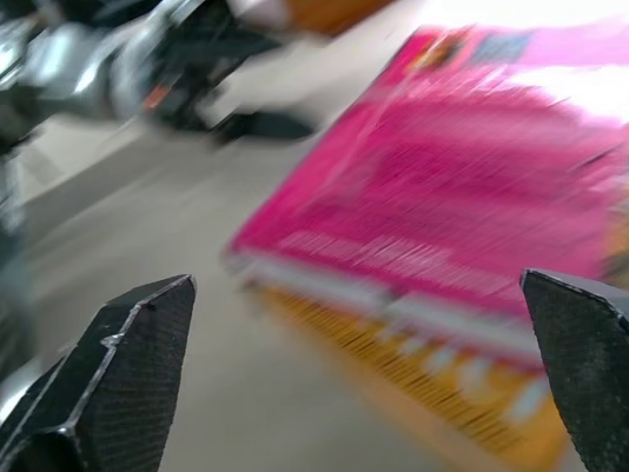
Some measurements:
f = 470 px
Query: What distance is the point at x=482, y=377 from the camera at?
A) 294 mm B) 179 mm
Result: B)
Query: How much farther from the camera is the pink book @ x=472, y=188 than the point at x=613, y=398?
A) 134 mm B) 45 mm C) 78 mm D) 231 mm
Result: A)
Query: How much distance separates the camera from the point at x=34, y=42?
A) 510 mm B) 135 mm C) 327 mm D) 210 mm
Result: C)
